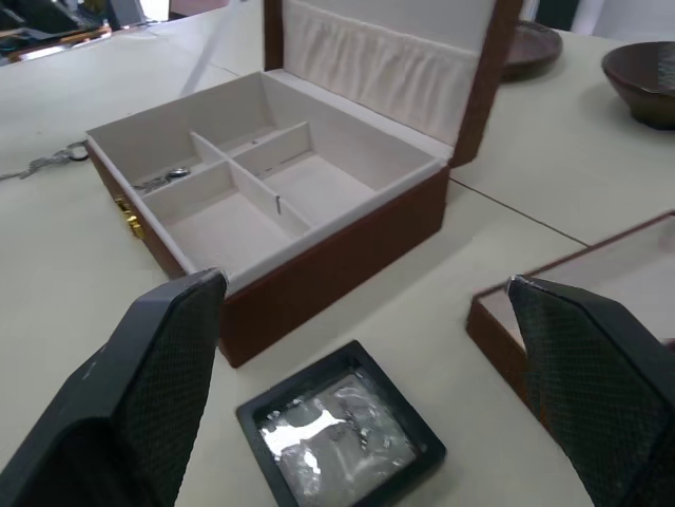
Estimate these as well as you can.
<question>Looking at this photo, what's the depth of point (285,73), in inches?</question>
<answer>15.1 inches.</answer>
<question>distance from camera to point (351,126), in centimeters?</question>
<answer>30.8 centimeters.</answer>
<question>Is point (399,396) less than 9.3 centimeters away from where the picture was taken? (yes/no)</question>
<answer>No.</answer>
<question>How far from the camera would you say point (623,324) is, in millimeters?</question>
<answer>71 millimeters.</answer>
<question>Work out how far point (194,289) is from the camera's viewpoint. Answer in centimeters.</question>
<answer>8.3 centimeters.</answer>
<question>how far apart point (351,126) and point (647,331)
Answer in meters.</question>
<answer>0.267 meters.</answer>
